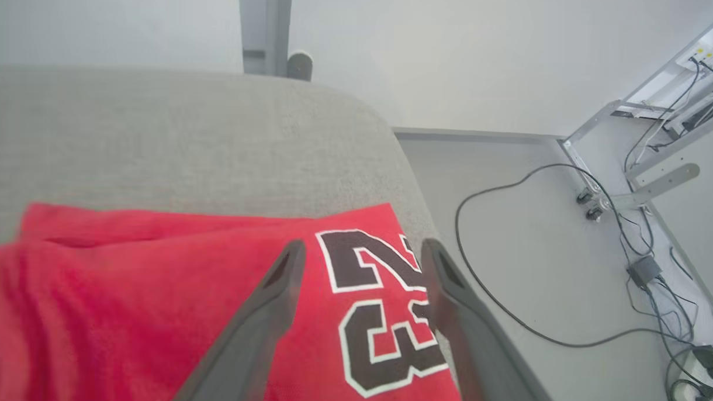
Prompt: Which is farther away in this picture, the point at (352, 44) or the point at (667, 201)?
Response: the point at (667, 201)

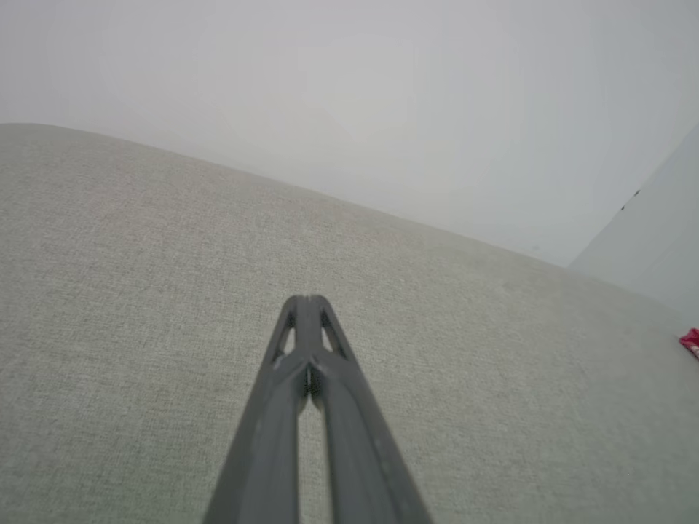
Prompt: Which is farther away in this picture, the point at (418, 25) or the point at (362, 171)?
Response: the point at (362, 171)

